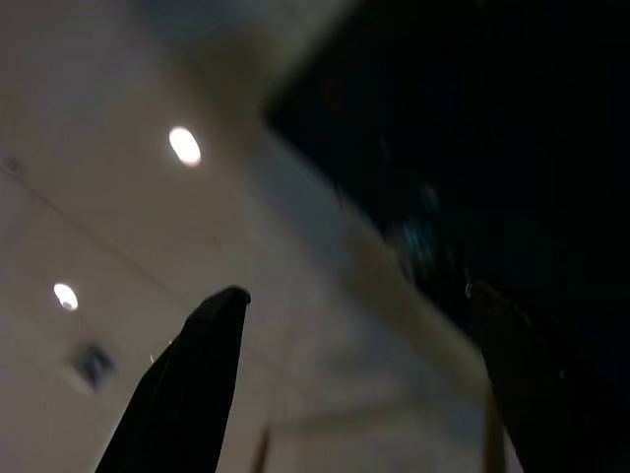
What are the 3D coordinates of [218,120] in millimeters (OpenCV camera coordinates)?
(-208, -237, 833)

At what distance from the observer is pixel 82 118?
857 mm

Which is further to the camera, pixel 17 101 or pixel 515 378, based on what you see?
pixel 17 101

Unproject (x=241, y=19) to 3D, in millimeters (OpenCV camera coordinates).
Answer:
(-151, -424, 788)

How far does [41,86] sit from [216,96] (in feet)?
1.214

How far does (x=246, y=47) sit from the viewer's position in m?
0.796

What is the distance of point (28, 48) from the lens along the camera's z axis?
0.824m

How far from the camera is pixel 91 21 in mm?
819

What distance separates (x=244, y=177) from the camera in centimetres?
84.4

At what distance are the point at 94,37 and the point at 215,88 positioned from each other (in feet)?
0.886

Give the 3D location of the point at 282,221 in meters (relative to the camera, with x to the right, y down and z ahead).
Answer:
(-0.078, -0.029, 0.866)

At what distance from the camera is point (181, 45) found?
0.822 m

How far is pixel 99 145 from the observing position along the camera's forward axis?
0.869m

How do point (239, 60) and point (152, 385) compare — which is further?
point (239, 60)

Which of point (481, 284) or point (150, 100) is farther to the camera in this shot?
point (150, 100)

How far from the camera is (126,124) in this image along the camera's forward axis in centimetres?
85.7

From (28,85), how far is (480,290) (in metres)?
1.038

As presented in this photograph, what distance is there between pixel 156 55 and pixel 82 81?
0.548 ft

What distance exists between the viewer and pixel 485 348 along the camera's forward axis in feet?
0.319

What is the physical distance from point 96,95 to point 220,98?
0.883 ft

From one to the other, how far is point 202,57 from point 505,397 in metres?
0.879
